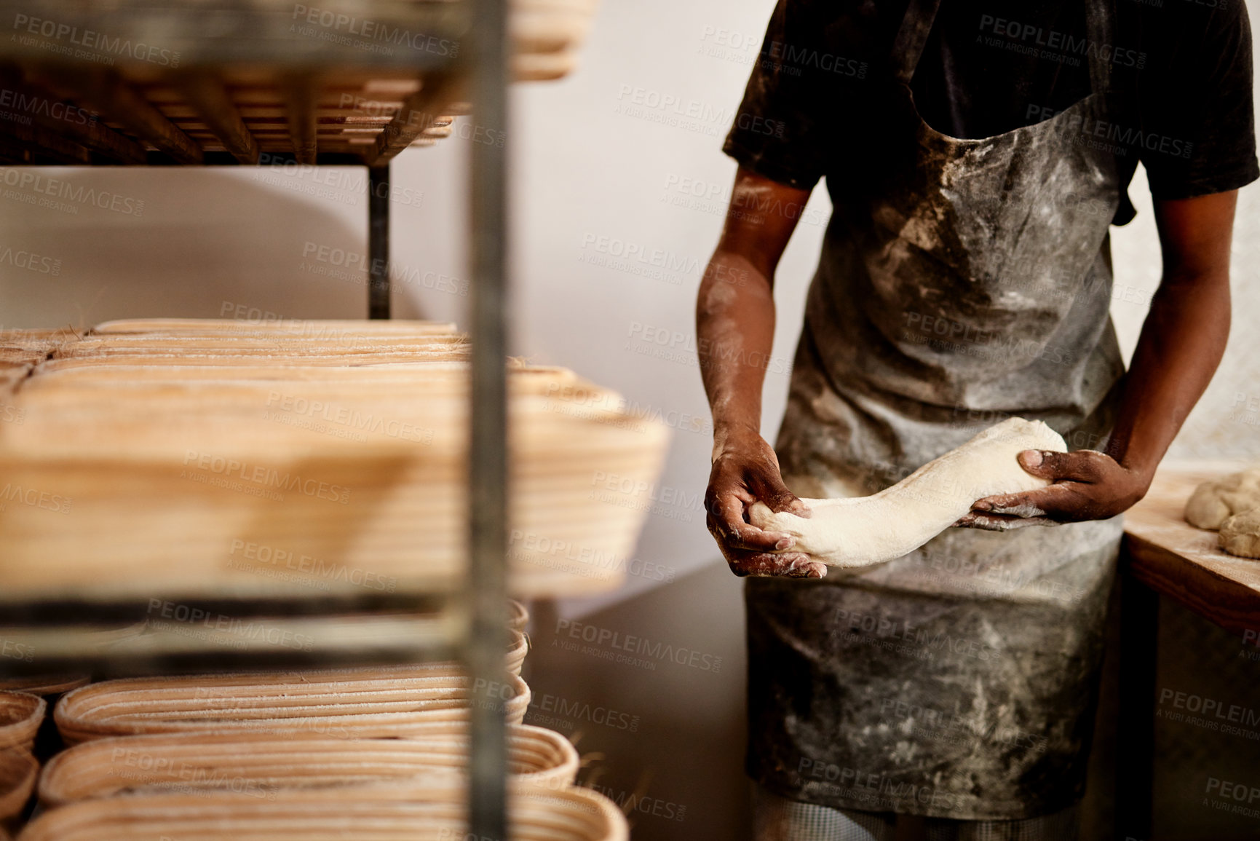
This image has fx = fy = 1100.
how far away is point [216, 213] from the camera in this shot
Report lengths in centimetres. 149.2
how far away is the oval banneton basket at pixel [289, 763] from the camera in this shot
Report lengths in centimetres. 73.1
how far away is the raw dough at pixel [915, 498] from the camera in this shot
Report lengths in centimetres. 105.0
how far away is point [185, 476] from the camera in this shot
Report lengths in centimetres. 59.9
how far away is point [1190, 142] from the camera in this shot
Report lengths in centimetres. 112.8
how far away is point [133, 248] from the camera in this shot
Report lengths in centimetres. 147.3
